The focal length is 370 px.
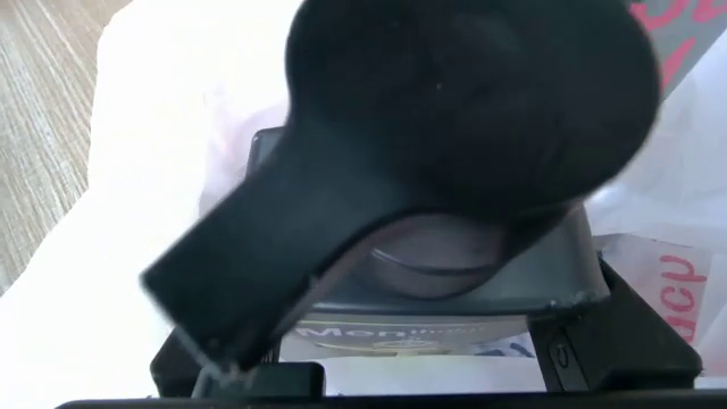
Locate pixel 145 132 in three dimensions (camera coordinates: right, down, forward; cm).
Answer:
(-9.3, -3.1, 15.8)

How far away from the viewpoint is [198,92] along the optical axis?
17.6 cm

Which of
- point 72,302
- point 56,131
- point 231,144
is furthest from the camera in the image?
point 56,131

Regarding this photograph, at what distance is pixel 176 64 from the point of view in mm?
164

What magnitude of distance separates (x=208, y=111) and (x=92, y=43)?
0.217m

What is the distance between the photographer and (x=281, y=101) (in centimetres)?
19.7

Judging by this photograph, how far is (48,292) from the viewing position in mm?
141

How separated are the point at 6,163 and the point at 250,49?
20.8cm

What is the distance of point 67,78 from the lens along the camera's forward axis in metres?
0.290

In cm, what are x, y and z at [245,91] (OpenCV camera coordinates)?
(-5.9, -5.7, 18.6)

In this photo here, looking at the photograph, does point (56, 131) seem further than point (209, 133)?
Yes

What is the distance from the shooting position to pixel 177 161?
0.172 m

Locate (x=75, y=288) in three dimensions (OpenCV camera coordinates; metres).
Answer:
(-0.118, 0.034, 0.150)

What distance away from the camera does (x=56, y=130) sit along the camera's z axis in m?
0.262

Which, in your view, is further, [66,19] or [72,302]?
[66,19]

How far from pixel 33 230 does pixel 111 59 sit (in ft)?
0.450

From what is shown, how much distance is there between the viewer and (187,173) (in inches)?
6.93

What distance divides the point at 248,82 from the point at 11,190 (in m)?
0.185

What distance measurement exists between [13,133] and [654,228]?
0.390 m

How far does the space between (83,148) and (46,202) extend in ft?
0.141

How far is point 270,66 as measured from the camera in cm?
18.5

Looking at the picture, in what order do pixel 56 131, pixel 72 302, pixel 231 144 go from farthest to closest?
pixel 56 131, pixel 231 144, pixel 72 302
